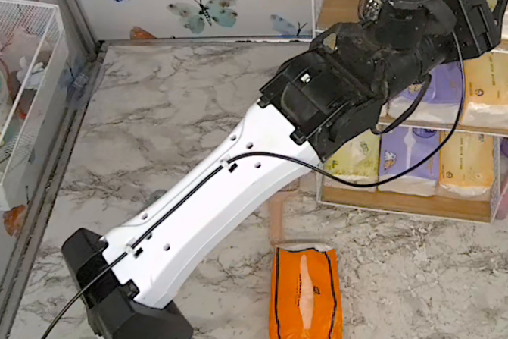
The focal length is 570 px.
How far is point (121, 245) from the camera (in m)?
0.444
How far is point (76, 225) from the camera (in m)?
0.973
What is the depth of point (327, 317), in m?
0.799
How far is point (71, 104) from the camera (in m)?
1.189
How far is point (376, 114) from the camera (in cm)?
49.4
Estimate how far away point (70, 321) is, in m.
0.866
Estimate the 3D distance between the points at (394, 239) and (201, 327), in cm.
33.3
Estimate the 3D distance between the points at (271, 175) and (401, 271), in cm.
52.5
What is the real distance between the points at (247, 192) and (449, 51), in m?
0.244
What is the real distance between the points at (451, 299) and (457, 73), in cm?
36.1
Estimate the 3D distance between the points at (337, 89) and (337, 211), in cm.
54.7
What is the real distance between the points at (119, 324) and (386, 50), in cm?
29.3
